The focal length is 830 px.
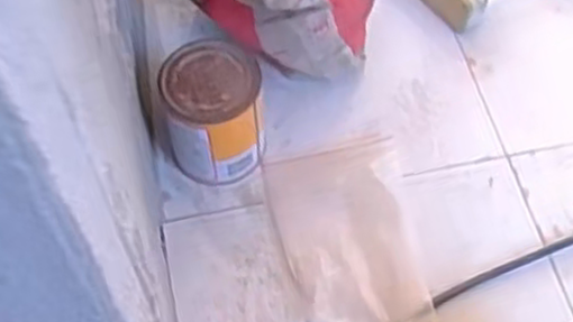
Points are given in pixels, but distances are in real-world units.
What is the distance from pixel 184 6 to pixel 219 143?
1.651 ft

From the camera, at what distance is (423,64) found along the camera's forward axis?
2.604ft

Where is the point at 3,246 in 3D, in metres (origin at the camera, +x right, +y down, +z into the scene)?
(-0.097, 0.029, 0.283)

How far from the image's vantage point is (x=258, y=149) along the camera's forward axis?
73.9cm

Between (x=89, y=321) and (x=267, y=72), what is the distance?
0.460m

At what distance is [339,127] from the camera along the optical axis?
759 mm

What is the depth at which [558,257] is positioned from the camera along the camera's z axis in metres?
0.706

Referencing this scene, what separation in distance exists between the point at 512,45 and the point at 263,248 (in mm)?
320

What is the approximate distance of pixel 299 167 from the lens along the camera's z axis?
74.0 centimetres

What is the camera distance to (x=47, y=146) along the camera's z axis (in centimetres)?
26.2

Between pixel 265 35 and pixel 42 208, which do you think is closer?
pixel 42 208

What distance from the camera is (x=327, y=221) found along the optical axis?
70.6cm

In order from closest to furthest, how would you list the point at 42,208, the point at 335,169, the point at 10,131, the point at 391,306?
the point at 10,131 → the point at 42,208 → the point at 391,306 → the point at 335,169

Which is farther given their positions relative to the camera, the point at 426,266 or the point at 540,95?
the point at 540,95

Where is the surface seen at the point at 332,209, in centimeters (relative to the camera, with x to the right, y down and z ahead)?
(3.8, 4.1, 71.3)

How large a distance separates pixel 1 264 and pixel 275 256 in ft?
1.352

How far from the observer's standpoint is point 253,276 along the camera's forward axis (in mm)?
687

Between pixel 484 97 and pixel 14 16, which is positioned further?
pixel 484 97

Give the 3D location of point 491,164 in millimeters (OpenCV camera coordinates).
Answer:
(180, 3, 745)

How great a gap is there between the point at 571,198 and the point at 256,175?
269 mm

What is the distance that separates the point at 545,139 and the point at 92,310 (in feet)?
1.710

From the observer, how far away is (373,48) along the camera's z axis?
79.6 cm

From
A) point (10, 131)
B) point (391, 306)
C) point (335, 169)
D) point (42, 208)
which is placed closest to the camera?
point (10, 131)
